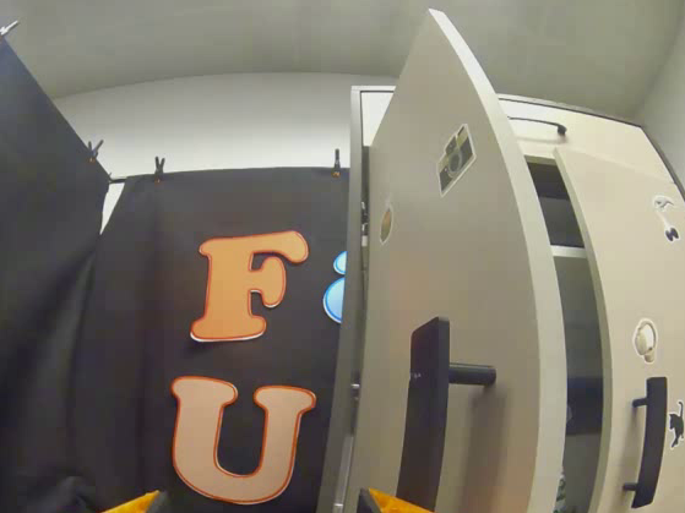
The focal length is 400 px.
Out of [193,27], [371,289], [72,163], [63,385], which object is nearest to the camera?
[371,289]

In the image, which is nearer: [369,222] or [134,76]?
[369,222]

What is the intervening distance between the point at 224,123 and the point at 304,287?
2.902ft

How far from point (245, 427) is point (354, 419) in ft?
1.58

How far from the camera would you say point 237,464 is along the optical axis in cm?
64.3

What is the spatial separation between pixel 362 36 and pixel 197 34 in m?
0.70

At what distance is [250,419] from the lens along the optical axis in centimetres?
69.3

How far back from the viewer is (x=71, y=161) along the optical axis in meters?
0.76

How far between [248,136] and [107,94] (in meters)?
0.82

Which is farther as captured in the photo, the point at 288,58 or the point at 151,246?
the point at 288,58

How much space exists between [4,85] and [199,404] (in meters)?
0.84

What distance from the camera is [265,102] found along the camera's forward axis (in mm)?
1426

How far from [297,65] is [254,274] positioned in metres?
1.32

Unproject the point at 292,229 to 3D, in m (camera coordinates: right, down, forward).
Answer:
(-0.119, -0.075, 0.935)

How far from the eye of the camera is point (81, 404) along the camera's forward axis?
0.63 m

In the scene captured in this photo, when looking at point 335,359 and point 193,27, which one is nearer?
point 335,359

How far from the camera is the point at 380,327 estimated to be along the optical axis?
1.047 ft

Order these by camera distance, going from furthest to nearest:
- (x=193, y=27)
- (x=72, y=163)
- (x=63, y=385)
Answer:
(x=193, y=27)
(x=72, y=163)
(x=63, y=385)

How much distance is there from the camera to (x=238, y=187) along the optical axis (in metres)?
1.01

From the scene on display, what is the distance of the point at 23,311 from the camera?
53.6cm

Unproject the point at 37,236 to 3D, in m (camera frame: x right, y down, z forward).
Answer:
(-0.599, -0.067, 0.610)

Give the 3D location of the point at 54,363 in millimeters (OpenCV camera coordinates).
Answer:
(-559, 226, 588)

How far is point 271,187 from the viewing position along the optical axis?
101.5 centimetres
